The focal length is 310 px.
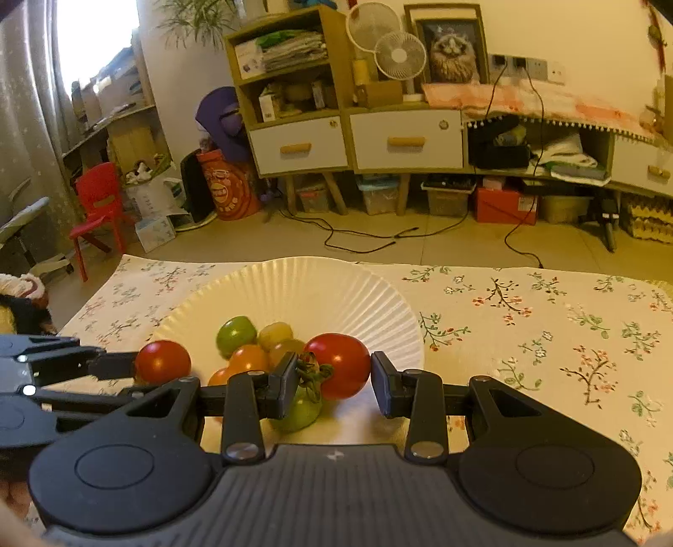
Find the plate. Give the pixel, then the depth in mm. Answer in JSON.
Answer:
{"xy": [320, 290], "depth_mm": 265}

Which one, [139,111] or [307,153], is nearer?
[307,153]

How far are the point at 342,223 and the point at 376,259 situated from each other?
0.926 feet

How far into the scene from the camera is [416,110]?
838 millimetres

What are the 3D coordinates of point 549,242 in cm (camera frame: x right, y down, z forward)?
(70.2, -14.5, 84.3)

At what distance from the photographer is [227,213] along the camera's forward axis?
4.469ft

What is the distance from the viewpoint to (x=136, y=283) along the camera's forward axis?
402 mm

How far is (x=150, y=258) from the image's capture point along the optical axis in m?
1.265

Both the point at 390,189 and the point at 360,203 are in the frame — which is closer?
the point at 390,189

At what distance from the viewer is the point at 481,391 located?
79mm

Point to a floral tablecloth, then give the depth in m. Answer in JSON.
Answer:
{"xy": [547, 320], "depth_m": 0.217}

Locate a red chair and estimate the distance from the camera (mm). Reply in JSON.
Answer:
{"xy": [101, 202], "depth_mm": 1292}

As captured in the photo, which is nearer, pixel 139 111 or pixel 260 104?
pixel 260 104

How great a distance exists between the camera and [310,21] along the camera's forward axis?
2.541ft

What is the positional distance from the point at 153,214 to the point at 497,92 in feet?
5.262

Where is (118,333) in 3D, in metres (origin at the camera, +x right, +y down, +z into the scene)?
(-0.260, 0.056, 0.311)

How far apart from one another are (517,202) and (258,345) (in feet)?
3.299

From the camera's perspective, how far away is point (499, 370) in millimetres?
197

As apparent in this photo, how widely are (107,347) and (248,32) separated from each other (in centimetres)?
109.5

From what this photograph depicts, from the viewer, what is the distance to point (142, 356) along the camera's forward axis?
171 millimetres
